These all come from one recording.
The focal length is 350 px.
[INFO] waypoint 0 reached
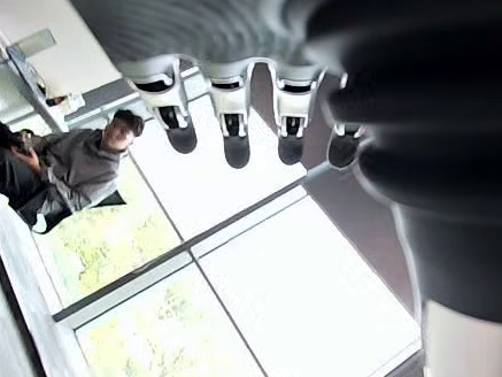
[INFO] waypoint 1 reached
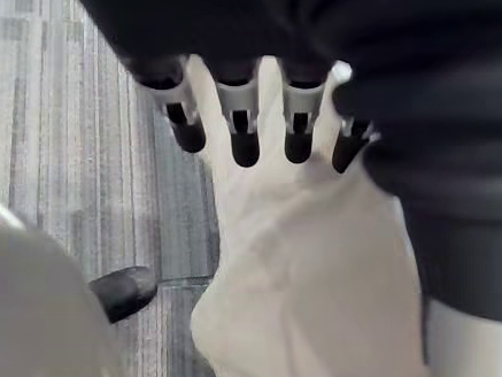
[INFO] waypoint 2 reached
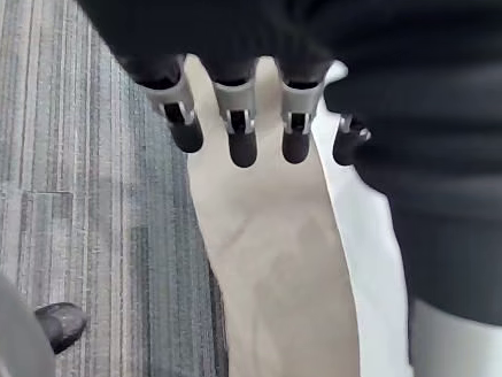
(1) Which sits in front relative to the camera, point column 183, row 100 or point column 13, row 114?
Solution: Point column 183, row 100.
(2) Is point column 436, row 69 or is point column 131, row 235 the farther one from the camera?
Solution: Point column 131, row 235.
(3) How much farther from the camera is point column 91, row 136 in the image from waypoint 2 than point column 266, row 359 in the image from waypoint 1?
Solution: 403 millimeters.
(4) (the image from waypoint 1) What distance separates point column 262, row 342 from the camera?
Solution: 168 millimeters.
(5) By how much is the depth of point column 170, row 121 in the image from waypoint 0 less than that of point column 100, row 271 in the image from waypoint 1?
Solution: 338 millimeters.
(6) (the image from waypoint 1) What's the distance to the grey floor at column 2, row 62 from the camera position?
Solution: 574 millimeters.
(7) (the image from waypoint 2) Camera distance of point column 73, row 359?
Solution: 457 millimeters.
